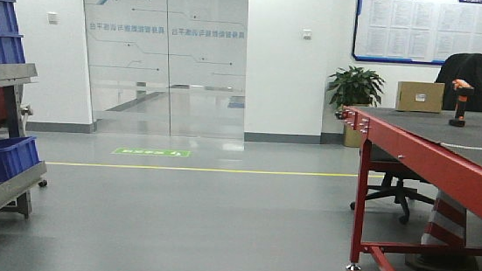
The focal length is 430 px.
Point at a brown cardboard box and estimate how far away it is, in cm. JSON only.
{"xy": [422, 97], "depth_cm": 222.4}
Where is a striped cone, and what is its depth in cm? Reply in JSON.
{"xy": [446, 228], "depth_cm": 219.4}
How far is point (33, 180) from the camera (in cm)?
233.8
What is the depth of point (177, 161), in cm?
414.3
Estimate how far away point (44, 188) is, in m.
3.167
